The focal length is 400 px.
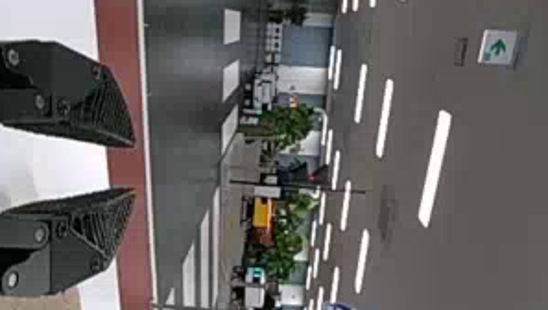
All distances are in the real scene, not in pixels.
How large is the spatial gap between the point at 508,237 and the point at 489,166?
0.593 metres

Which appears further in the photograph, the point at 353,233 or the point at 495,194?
the point at 353,233

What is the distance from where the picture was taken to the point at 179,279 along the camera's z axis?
15.203 feet

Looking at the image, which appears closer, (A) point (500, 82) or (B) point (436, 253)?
(A) point (500, 82)

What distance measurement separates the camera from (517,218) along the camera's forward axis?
272.3 cm

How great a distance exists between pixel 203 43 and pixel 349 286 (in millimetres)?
5586

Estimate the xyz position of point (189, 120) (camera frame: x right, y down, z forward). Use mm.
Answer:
(-984, -393, 4633)

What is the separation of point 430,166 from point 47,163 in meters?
4.344

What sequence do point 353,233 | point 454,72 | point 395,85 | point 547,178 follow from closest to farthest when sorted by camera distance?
1. point 547,178
2. point 454,72
3. point 395,85
4. point 353,233

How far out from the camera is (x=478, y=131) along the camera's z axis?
3389 mm

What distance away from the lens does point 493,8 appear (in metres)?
3.311

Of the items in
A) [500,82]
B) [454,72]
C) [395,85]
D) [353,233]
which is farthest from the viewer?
[353,233]

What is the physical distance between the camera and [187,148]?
4644 millimetres

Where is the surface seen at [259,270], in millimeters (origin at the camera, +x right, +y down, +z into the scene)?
(-316, 2449, 8397)

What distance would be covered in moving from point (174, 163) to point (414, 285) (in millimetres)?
3057

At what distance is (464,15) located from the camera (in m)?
3.874

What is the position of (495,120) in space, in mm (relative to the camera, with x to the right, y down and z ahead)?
(1728, -266, 3131)

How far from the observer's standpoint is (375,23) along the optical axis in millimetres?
8003

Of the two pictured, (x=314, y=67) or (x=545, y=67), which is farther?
(x=314, y=67)

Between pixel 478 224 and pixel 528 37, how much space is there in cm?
145.5

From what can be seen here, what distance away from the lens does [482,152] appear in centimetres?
328.7

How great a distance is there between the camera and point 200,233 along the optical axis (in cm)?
552.9

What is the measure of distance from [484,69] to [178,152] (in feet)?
9.941
